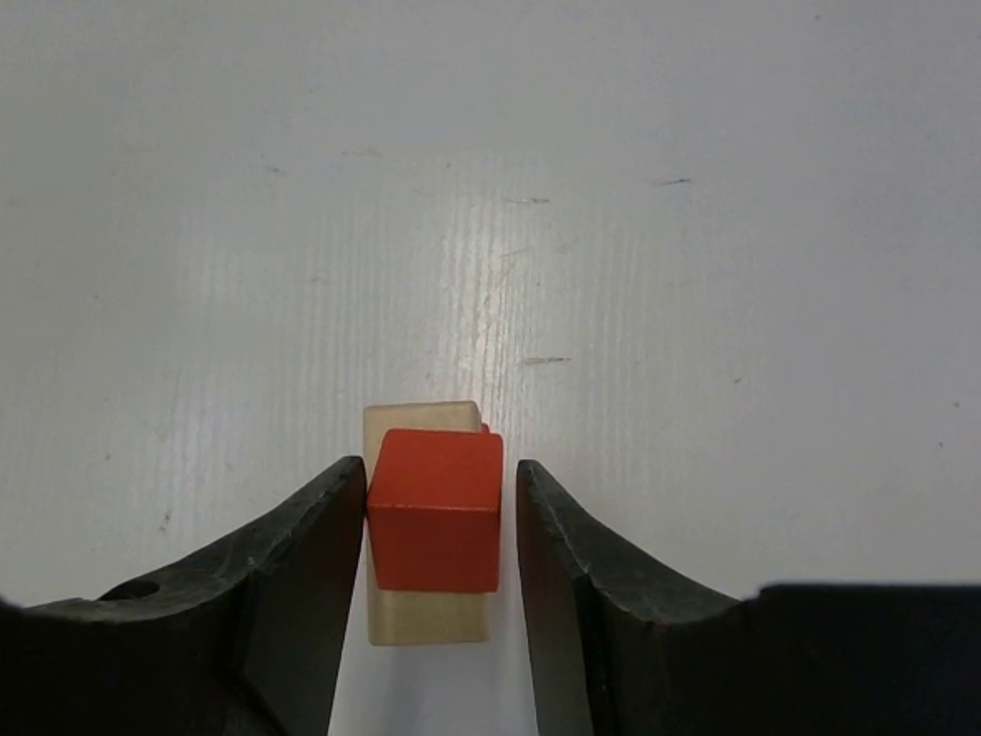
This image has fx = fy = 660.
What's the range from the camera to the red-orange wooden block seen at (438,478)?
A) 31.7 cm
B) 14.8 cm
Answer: B
